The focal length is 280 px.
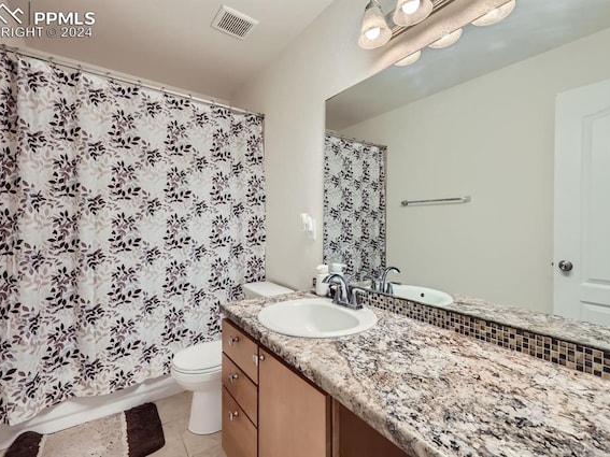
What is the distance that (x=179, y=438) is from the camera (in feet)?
5.23

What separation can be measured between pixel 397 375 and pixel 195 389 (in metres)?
1.32

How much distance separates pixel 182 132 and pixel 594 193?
84.3 inches

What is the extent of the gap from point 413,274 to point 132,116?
6.34 feet

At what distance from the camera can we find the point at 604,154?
2.49 feet

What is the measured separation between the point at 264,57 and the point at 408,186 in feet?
5.23

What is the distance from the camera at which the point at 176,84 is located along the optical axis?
252cm

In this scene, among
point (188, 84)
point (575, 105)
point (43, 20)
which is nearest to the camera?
point (575, 105)

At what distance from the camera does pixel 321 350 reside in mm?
882

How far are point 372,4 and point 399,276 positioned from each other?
4.10 feet

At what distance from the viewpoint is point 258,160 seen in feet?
7.63

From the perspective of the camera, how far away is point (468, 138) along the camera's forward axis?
106 cm

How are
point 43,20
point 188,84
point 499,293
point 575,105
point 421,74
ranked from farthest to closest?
1. point 188,84
2. point 43,20
3. point 421,74
4. point 499,293
5. point 575,105

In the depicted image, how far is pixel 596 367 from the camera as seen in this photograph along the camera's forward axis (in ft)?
2.41

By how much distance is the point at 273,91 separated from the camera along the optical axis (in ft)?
7.13

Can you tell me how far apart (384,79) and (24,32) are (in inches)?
88.6

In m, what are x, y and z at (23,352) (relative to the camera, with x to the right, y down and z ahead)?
(-1.50, 0.66, 1.49)

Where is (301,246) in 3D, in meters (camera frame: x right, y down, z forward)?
(-0.02, 0.12, 1.90)

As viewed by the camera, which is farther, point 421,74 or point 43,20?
point 43,20

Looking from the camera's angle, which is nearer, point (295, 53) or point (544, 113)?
point (544, 113)

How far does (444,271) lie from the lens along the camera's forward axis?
116cm

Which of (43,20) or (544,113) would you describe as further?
(43,20)

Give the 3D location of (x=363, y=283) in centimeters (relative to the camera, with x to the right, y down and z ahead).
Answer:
(31, 29, 149)
